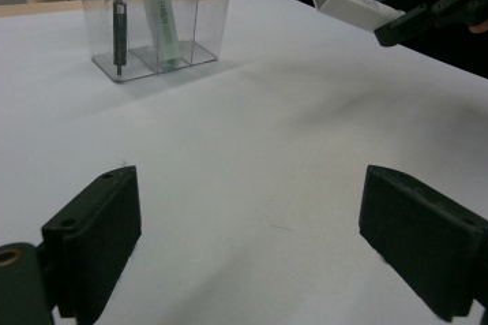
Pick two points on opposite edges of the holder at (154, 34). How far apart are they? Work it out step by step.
Physical size ≈ 13.2 cm
Edge pixels: (89, 39), (221, 39)
Apparent size = 221 - 89 = 132 px
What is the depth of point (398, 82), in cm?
38.3
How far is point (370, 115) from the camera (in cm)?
30.8
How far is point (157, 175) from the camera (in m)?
0.199
